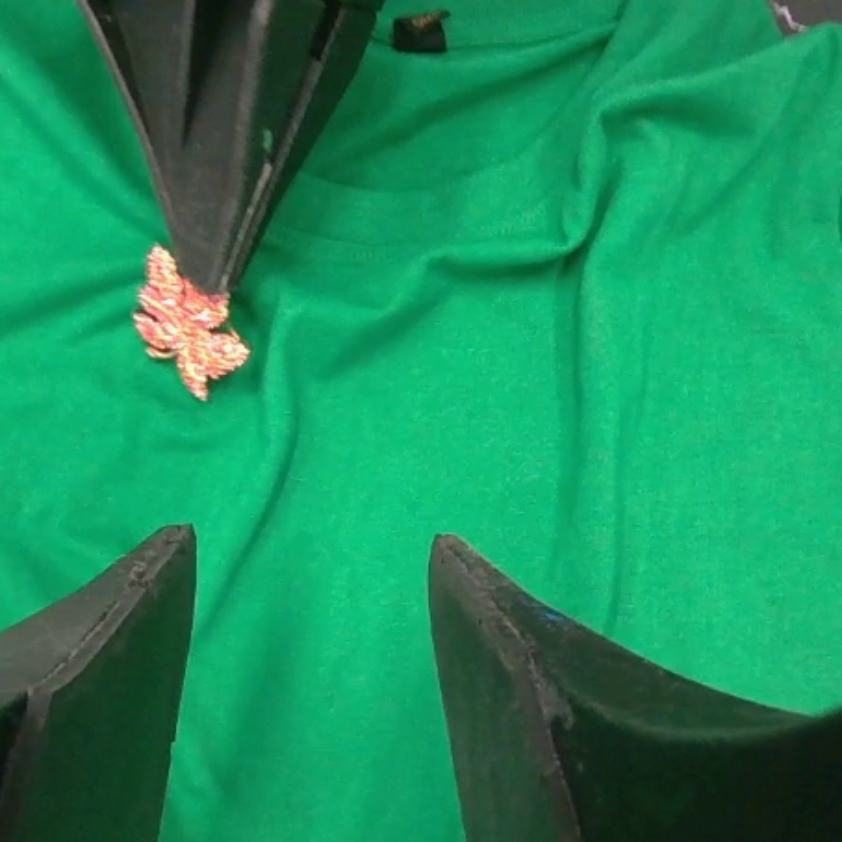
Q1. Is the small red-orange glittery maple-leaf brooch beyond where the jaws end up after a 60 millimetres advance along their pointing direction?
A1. Yes

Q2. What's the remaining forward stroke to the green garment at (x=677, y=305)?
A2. 109 millimetres

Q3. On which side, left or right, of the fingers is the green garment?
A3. Right

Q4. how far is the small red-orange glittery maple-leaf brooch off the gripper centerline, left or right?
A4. Left: 39 millimetres

